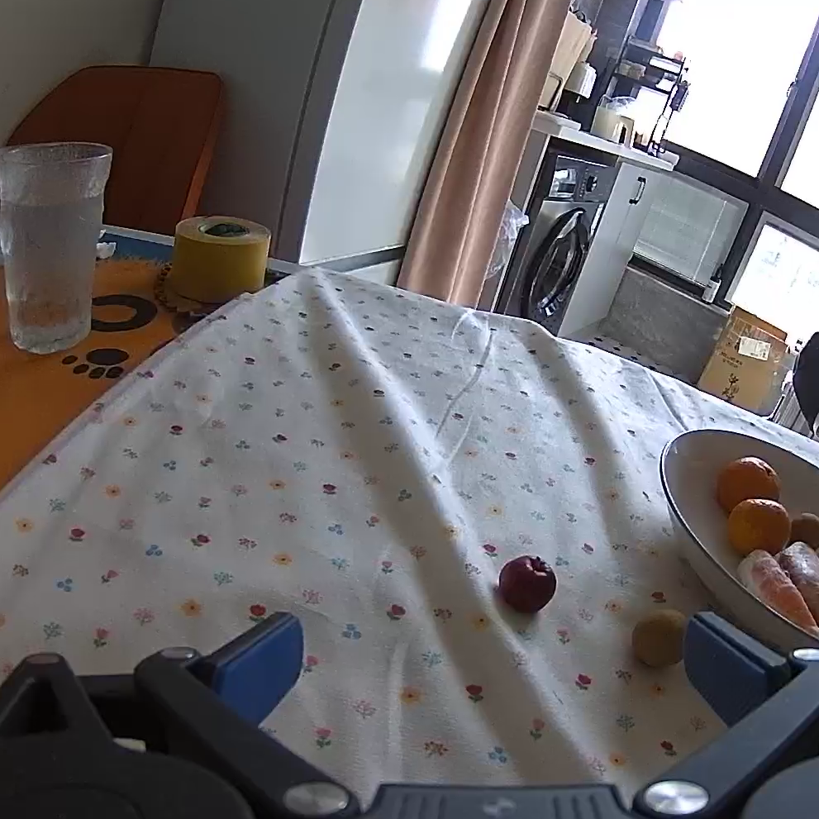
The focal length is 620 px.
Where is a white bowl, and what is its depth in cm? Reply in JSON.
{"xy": [692, 460], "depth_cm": 37.0}
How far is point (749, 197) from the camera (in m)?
2.409
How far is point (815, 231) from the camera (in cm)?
231.9
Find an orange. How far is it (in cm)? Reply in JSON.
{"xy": [748, 478], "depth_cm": 36.5}
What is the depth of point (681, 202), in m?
2.591
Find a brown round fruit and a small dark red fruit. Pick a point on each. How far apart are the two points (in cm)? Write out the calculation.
Brown round fruit: at (656, 639), depth ≈ 25.1 cm
Small dark red fruit: at (527, 583), depth ≈ 25.9 cm
Gap across the image ≈ 6.0 cm
Depth gap = 25.9 - 25.1 = 0.8 cm
Straight-line distance = √(gap across the image² + depth gap²) = √(6.0² + 0.8²) = 6.1 cm
